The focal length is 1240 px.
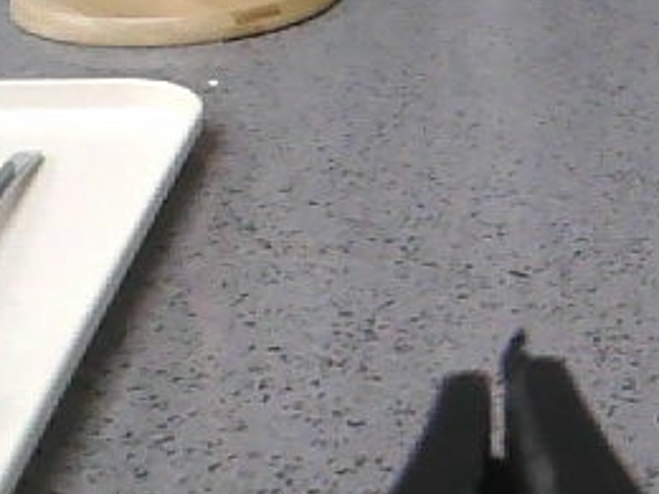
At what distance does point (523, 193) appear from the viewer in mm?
389

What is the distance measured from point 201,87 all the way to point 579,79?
147 mm

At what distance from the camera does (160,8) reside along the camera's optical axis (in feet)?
1.786

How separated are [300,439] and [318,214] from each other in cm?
11.1

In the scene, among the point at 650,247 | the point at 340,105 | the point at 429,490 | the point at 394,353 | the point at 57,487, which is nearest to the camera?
the point at 429,490

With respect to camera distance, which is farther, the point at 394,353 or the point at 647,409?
the point at 394,353

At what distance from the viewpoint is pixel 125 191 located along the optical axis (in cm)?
40.5

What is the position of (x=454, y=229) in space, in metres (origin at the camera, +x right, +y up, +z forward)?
(0.037, 0.005, 0.371)

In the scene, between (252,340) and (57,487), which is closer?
(57,487)

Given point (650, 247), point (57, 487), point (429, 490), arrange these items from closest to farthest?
1. point (429, 490)
2. point (57, 487)
3. point (650, 247)

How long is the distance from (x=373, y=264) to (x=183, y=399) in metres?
0.074

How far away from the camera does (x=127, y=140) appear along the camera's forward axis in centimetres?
44.2

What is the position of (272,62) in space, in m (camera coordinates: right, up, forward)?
(-0.023, 0.075, 0.512)

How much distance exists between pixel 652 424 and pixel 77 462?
12.7 centimetres

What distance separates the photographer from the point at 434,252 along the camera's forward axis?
0.359 m

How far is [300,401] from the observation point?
0.301 meters

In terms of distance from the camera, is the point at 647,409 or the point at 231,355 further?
the point at 231,355

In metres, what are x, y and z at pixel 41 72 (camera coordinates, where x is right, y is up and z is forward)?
(-0.114, 0.071, 0.514)

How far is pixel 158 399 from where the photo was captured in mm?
307

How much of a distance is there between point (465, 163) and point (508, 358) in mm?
128

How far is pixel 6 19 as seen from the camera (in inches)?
22.72

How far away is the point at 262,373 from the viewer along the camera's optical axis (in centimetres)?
31.2

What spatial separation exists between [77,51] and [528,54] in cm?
18.8
